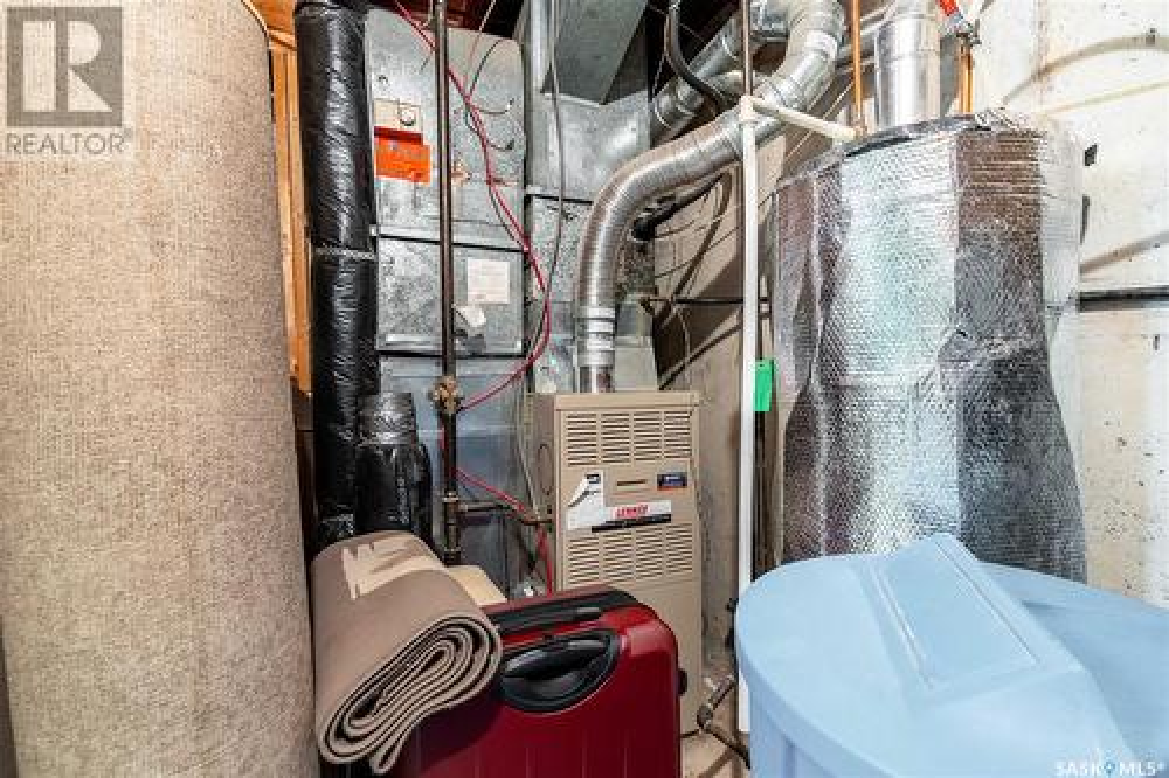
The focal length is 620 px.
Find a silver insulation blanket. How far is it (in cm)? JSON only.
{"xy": [931, 342], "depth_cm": 99.7}
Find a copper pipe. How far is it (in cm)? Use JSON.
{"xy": [966, 78], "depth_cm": 119.2}
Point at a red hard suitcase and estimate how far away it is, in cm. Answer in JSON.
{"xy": [564, 697], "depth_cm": 96.4}
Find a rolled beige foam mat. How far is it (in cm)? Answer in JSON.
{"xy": [391, 645], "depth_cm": 82.7}
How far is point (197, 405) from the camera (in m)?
0.714
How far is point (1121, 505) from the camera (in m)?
1.163
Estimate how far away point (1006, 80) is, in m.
1.320
